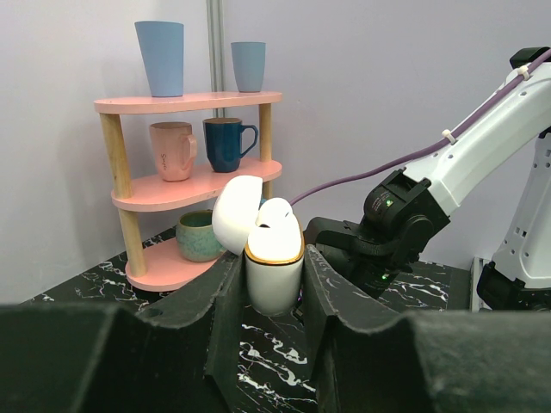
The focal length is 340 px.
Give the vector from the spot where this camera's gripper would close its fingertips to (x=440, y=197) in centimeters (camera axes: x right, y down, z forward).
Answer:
(17.7, -3.2, 20.8)

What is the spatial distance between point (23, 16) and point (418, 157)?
0.66 metres

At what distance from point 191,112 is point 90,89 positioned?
285 mm

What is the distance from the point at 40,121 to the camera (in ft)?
1.96

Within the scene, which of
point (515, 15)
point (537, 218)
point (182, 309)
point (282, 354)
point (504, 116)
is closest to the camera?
point (182, 309)

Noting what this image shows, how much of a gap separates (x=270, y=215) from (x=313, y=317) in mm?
53

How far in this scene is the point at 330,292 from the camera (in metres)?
0.09

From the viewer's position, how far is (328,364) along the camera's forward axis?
65 mm

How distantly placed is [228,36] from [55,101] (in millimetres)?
491

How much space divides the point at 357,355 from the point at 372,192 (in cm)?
36.5

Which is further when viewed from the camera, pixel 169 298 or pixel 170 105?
pixel 170 105

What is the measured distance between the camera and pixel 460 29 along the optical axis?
0.67m

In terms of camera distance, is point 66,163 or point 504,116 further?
point 66,163

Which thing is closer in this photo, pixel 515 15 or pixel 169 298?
pixel 169 298

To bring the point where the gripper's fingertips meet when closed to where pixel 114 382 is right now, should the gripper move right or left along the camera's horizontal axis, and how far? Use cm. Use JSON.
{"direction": "left", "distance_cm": 1.6}

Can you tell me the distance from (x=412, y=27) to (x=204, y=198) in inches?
22.22

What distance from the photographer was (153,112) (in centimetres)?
53.2

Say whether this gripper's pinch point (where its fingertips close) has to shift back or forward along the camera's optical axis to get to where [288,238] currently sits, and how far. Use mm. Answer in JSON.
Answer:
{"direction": "back", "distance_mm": 24}

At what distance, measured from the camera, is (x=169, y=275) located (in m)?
0.67

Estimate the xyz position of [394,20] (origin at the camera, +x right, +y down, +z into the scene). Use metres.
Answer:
(0.254, -0.408, 0.715)

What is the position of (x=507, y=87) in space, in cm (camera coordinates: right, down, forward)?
(24.5, -13.0, 35.3)

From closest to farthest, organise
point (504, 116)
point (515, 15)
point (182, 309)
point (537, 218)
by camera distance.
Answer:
point (182, 309)
point (504, 116)
point (537, 218)
point (515, 15)

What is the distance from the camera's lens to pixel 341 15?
2.497 ft

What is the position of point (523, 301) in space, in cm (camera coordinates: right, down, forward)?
(32.6, 12.2, 43.9)

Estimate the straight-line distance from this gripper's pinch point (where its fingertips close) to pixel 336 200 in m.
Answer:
0.78

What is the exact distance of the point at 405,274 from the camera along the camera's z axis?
732mm

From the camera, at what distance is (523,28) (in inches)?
24.49
